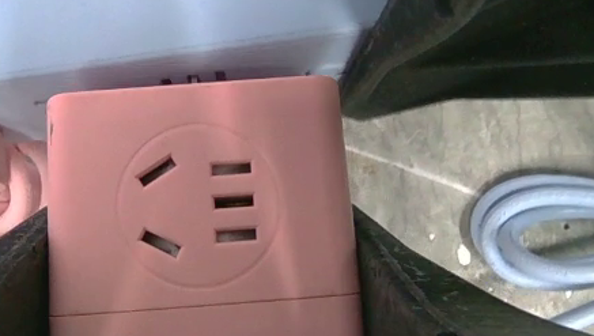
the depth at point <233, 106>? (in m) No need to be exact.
0.11 m
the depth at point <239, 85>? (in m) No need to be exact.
0.11 m
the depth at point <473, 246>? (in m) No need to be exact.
0.26 m
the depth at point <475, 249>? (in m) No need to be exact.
0.26 m
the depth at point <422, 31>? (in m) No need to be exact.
0.10 m
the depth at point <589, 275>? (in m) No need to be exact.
0.25 m
